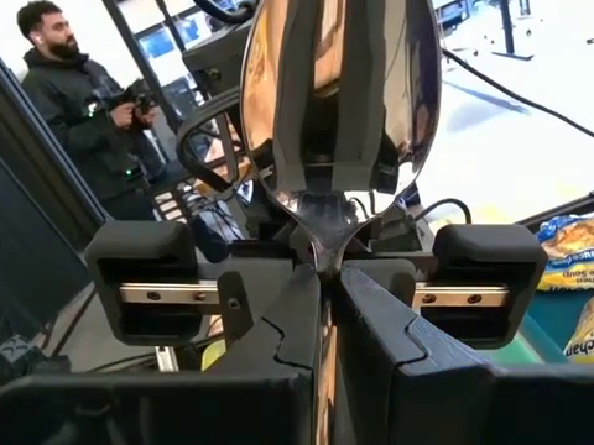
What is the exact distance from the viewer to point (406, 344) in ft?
0.214

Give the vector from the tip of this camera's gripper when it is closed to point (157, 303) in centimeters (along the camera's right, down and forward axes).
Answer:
(-7.2, 1.8, 7.0)

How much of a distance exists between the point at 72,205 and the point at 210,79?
1.251 feet

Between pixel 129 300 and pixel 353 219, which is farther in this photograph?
pixel 129 300

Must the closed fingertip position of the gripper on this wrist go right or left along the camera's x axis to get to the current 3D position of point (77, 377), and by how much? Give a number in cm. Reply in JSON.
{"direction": "left", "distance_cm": 2.9}

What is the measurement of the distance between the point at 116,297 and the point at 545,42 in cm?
482.8

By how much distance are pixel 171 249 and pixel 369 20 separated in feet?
0.387

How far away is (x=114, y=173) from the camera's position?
5.411 feet

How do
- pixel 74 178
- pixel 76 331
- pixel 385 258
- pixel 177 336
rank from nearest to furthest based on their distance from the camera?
1. pixel 385 258
2. pixel 177 336
3. pixel 74 178
4. pixel 76 331

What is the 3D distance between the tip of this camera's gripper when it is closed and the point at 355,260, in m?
0.053

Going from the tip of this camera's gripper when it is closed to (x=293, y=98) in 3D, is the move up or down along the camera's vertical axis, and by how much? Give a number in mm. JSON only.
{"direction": "up", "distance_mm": 47}

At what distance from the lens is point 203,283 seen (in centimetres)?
17.7

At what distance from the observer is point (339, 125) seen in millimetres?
97

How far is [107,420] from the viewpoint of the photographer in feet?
0.116

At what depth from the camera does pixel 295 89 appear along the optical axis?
94mm

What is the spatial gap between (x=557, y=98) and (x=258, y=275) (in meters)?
3.592

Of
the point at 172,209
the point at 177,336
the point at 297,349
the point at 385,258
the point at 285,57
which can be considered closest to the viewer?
the point at 297,349

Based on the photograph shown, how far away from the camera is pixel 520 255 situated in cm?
15.8

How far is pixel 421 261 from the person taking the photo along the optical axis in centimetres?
17.4

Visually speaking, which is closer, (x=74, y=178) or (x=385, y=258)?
(x=385, y=258)

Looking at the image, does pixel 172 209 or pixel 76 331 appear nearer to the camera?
pixel 172 209

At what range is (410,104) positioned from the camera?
97 millimetres

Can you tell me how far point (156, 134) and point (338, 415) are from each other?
1.763m

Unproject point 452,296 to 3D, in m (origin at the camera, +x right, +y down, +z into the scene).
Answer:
(0.066, 0.031, 0.172)

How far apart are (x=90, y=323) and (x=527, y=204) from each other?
2791 millimetres

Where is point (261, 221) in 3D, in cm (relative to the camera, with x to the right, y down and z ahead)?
(-1.6, 0.0, 18.6)

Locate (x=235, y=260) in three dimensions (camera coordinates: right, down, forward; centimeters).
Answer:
(-2.4, 1.5, 15.8)
